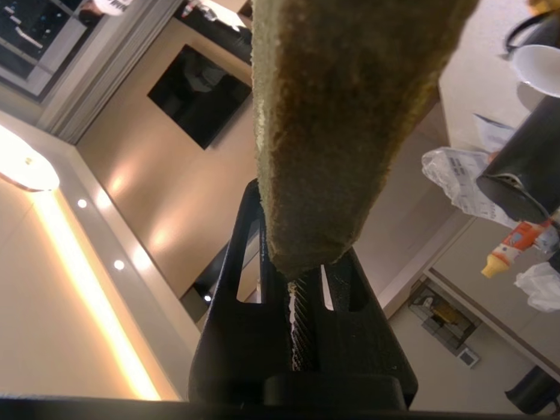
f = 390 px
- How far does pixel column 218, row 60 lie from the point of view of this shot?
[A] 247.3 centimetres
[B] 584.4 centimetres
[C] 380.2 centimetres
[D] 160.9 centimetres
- [C]
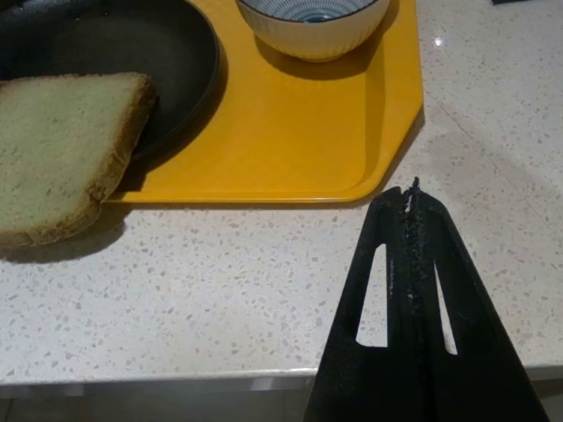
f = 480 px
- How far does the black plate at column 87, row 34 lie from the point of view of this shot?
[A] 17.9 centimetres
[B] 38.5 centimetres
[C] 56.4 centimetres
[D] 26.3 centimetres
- [B]
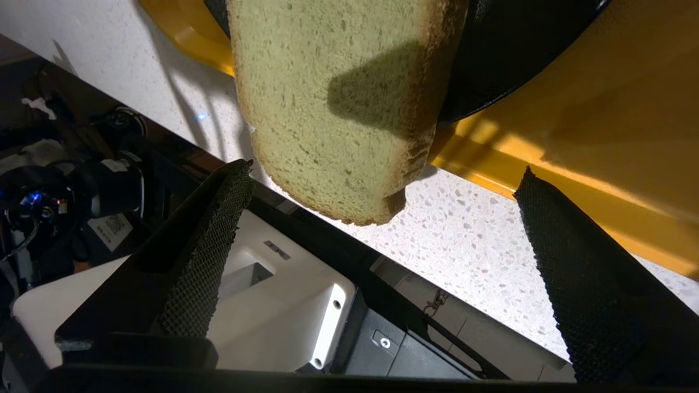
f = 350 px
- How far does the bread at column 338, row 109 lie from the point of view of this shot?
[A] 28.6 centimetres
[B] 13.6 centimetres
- [B]
